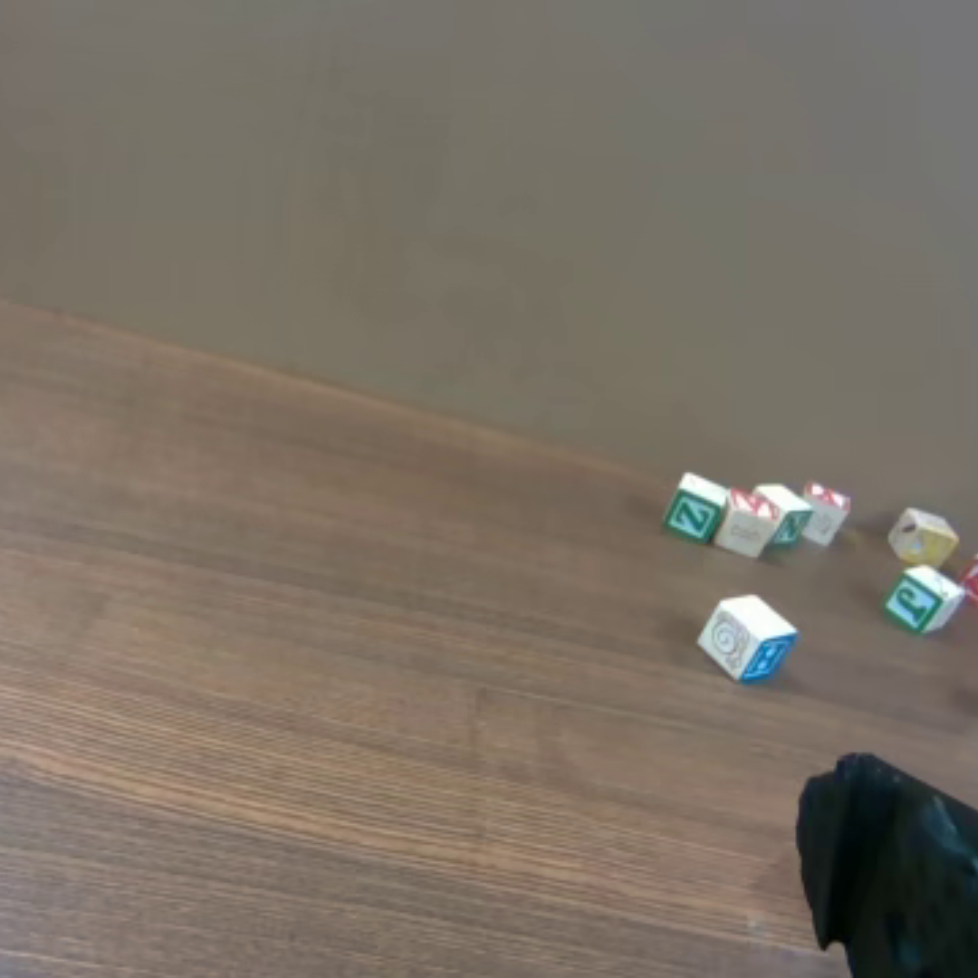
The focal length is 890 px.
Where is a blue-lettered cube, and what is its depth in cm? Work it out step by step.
Location: (745, 637)
Opposite edges: (714, 611), (779, 665)
Size in the image = √((779 - 714)² + (665 - 611)²) = 85 px
Real size ≈ 4.2 cm
Depth = focal length · real size / size in the image = 890 · 4.2 / 85 = 44.0 cm
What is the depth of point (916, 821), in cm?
8.0
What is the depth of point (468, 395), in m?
0.623
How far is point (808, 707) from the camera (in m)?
0.435
